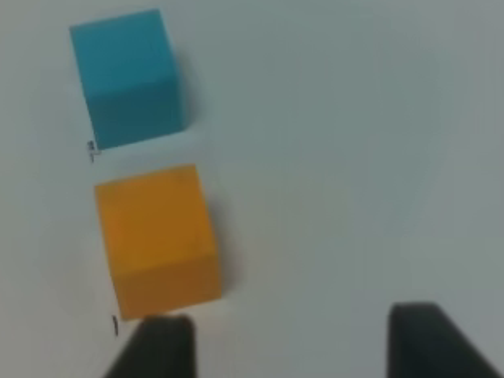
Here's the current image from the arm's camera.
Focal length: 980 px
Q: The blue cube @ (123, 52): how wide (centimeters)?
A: 4.1 cm or so.
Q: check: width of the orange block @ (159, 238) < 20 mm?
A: nope
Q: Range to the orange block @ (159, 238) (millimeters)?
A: The depth is 369 mm.
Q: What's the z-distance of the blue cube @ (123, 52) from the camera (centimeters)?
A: Approximately 42.6 cm.
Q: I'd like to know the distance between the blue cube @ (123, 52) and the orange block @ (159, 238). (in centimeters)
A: Roughly 9.5 cm in a straight line.
